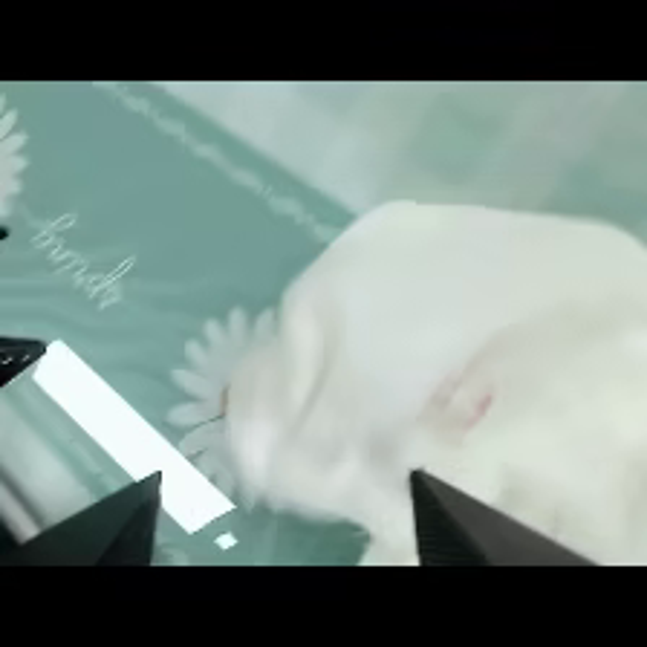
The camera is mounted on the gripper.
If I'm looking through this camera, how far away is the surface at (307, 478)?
The camera is 36 cm from the surface at (307, 478).

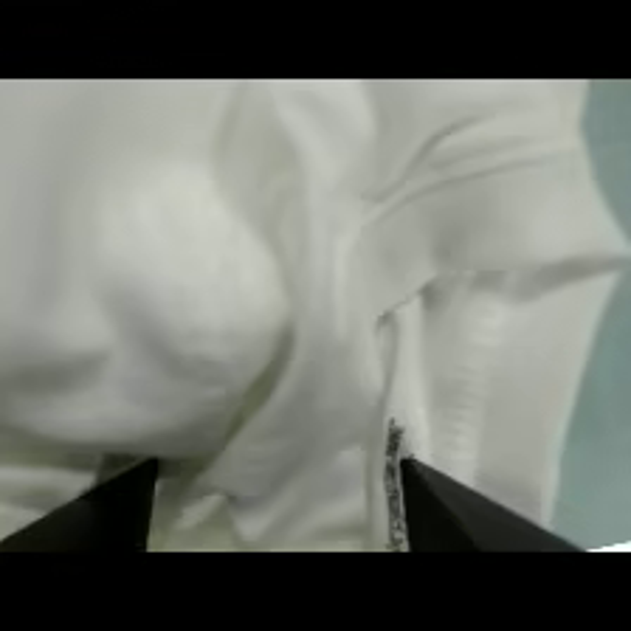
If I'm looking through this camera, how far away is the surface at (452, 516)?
The camera is 16 cm from the surface at (452, 516).

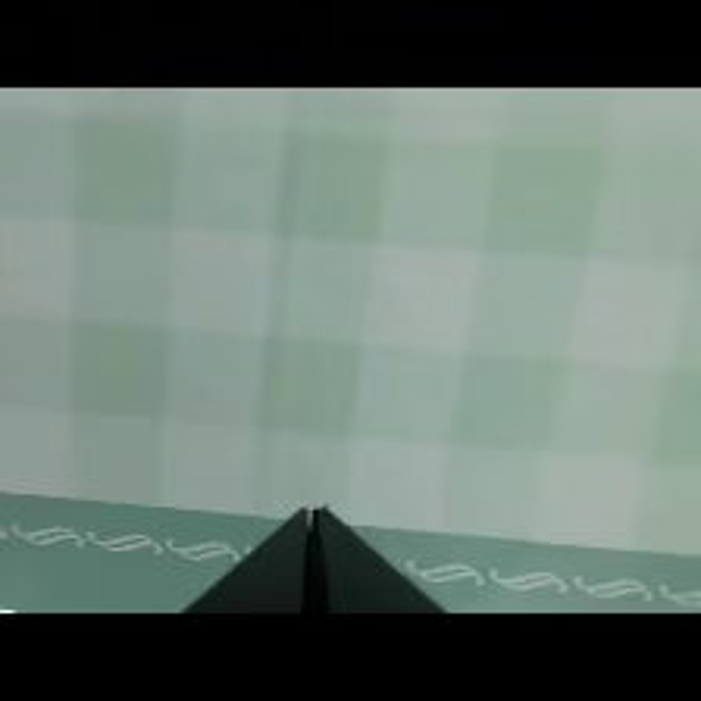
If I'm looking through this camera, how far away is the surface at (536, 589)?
The camera is 32 cm from the surface at (536, 589).

